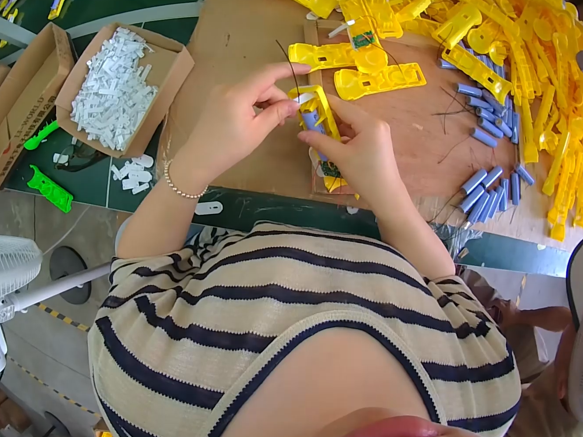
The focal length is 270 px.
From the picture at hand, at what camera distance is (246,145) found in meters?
0.250

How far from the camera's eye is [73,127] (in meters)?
0.363

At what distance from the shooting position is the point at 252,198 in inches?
17.20

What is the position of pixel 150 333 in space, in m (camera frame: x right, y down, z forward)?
(-0.115, 0.096, 0.186)

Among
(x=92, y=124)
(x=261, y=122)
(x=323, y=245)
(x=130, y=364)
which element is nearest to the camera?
(x=130, y=364)

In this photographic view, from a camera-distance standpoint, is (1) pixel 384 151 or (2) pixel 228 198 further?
(2) pixel 228 198

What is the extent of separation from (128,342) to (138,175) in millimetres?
340

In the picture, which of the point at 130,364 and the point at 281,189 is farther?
the point at 281,189

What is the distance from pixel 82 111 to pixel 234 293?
1.465 feet

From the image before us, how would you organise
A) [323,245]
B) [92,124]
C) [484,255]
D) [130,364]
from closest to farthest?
[130,364] < [323,245] < [92,124] < [484,255]

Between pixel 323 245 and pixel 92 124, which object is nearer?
pixel 323 245

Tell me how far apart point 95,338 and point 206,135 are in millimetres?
219

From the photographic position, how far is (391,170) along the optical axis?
276 mm

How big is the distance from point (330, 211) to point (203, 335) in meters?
0.305

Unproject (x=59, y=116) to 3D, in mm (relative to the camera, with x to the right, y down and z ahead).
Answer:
(-436, -202, 345)

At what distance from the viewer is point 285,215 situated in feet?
1.448

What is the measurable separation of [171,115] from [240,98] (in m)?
0.259

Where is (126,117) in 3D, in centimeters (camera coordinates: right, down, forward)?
(-28.1, -17.9, 37.7)

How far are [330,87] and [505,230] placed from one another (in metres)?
0.461

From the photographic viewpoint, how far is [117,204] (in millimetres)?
432

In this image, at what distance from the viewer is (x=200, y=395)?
15.3 centimetres

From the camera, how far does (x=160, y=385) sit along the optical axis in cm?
15.0

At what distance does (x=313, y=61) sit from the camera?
366 mm
